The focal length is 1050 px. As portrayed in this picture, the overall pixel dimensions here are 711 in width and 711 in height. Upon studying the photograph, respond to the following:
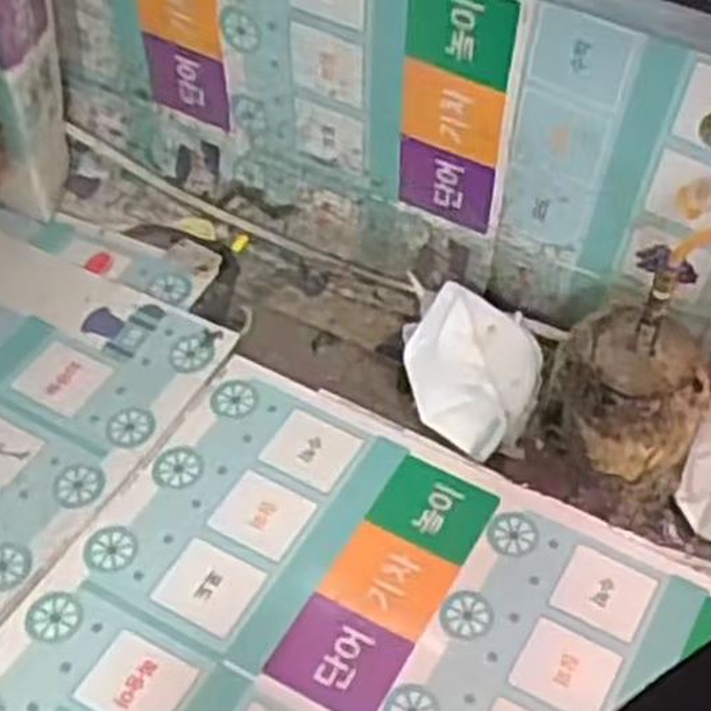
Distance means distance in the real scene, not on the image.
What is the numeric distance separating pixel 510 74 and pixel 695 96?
0.137 meters

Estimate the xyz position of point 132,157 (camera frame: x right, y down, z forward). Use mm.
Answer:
(-215, -191, 1053)

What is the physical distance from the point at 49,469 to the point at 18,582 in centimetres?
10.0

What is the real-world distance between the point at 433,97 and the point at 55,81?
372mm

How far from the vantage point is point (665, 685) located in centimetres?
43.7

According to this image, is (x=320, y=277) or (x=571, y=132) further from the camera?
(x=320, y=277)

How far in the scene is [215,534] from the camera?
0.800 m

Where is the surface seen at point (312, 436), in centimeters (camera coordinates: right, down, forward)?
(-3.5, 6.7, 85.7)

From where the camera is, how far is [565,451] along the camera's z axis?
0.842 metres

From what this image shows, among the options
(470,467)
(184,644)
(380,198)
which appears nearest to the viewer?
(184,644)

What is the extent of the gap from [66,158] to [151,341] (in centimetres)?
23.9

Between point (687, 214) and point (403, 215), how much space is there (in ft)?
0.851

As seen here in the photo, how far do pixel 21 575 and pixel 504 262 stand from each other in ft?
1.532

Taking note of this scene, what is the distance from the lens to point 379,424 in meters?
0.867

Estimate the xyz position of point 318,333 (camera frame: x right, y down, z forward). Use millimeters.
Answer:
(-33, -19, 938)

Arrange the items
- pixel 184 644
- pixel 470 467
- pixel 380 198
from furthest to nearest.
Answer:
1. pixel 380 198
2. pixel 470 467
3. pixel 184 644

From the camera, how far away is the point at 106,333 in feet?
3.065

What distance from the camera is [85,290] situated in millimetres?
969

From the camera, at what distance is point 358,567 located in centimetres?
77.8

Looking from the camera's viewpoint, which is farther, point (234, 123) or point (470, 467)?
point (234, 123)

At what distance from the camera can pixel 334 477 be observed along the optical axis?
2.737 feet

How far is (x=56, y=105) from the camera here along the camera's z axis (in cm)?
100.4

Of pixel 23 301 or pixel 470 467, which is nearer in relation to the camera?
pixel 470 467
